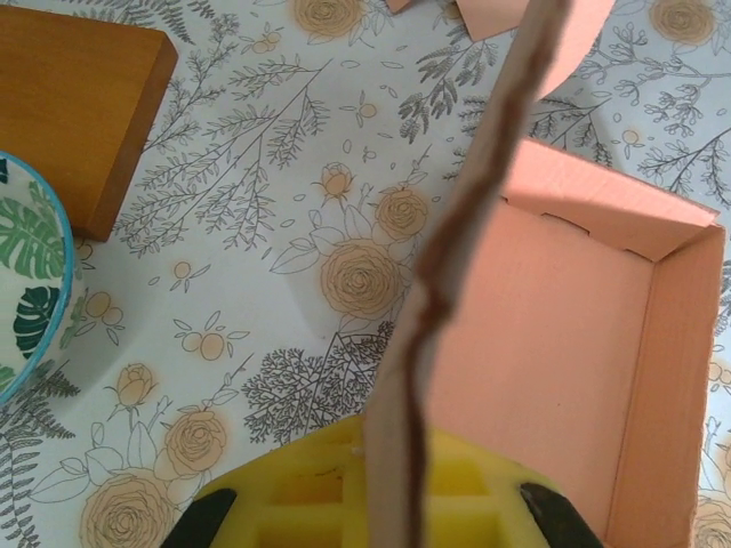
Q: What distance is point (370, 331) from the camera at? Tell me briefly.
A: About 8.5 inches from the camera.
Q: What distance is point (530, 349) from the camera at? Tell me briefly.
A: About 8.1 inches from the camera.
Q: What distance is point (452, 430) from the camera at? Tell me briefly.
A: About 7.7 inches from the camera.
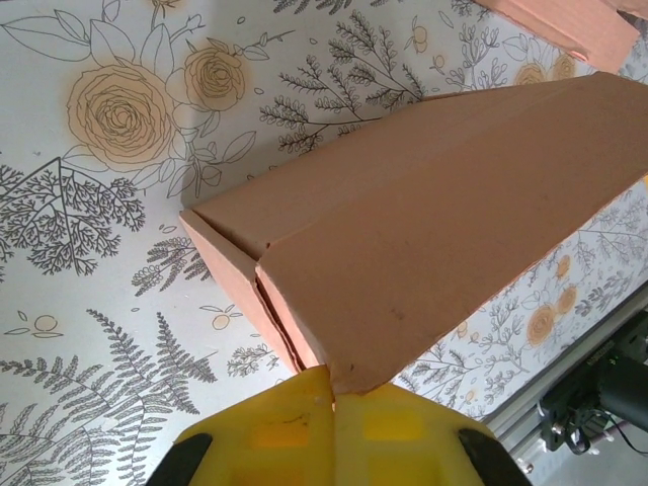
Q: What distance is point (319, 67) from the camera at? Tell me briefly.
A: About 7.7 inches from the camera.
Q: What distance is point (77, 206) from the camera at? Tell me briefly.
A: About 6.2 inches from the camera.
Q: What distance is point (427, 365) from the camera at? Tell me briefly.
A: About 11.4 inches from the camera.
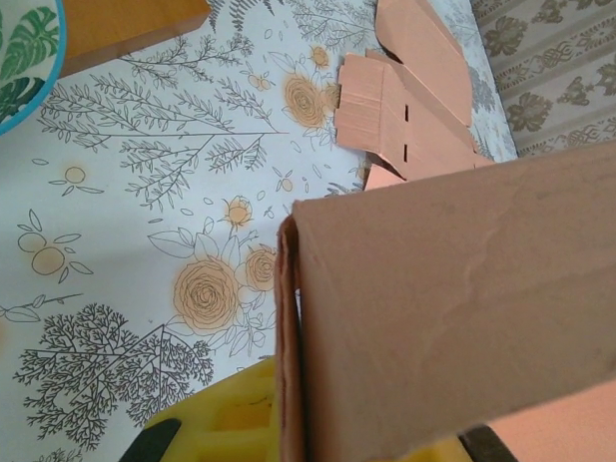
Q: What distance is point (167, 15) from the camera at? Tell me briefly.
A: About 8.5 inches from the camera.
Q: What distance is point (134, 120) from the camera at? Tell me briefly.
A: About 8.2 inches from the camera.
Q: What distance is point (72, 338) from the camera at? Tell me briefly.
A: About 6.6 inches from the camera.
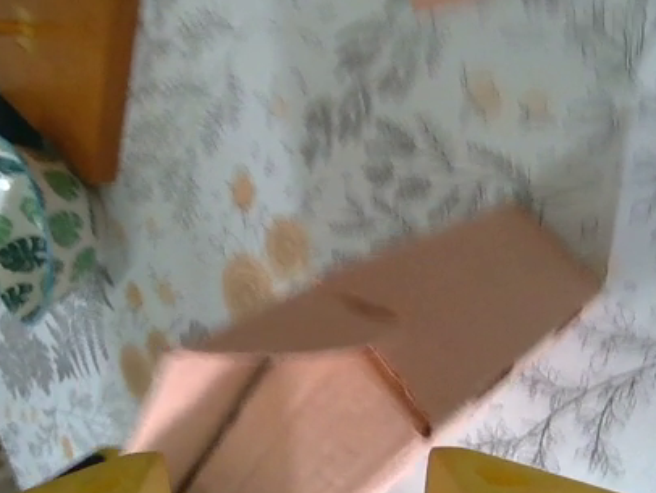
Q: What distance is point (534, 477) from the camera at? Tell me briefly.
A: About 3.2 inches from the camera.
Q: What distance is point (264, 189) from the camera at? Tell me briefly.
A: About 11.7 inches from the camera.
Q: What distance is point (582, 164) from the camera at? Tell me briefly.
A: About 7.8 inches from the camera.
